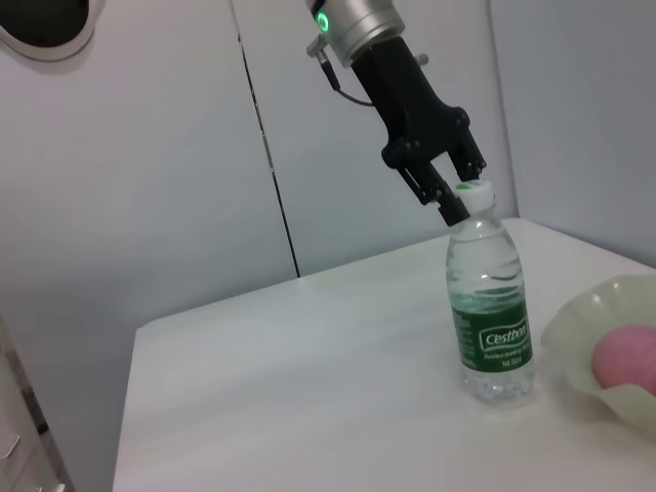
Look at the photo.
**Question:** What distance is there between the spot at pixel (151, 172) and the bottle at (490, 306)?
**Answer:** Close to 54.1 cm.

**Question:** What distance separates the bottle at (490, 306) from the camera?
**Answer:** Looks like 48.1 cm.

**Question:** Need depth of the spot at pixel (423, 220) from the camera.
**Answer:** Roughly 95.5 cm from the viewpoint.

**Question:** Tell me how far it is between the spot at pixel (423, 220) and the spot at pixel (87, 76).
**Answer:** They're about 51.1 cm apart.

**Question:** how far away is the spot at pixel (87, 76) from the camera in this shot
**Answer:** Looks like 79.9 cm.

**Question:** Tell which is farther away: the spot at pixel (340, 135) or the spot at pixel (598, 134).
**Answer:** That's the spot at pixel (340, 135).

